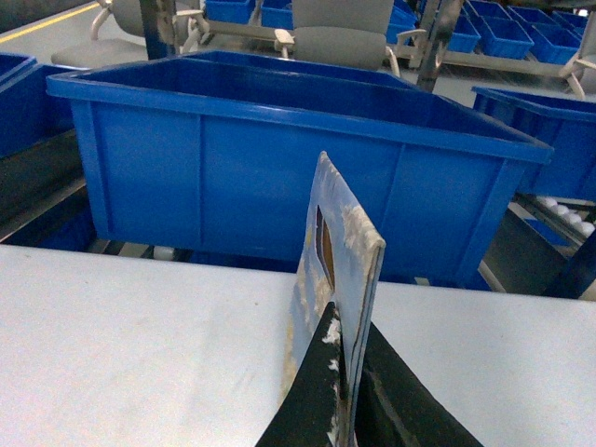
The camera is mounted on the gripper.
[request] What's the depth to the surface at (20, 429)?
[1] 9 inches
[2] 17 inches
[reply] [1]
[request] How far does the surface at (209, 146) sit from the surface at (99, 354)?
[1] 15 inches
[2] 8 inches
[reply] [2]
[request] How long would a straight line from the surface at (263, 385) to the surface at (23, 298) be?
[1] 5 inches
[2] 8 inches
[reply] [2]
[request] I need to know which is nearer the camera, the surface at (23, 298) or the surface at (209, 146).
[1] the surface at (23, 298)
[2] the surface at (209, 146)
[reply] [1]
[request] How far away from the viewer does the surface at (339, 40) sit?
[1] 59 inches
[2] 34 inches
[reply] [1]
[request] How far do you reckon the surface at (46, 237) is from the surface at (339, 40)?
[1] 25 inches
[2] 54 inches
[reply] [2]
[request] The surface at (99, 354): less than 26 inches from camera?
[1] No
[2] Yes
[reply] [2]
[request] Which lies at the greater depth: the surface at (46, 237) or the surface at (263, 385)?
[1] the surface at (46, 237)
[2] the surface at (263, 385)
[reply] [1]
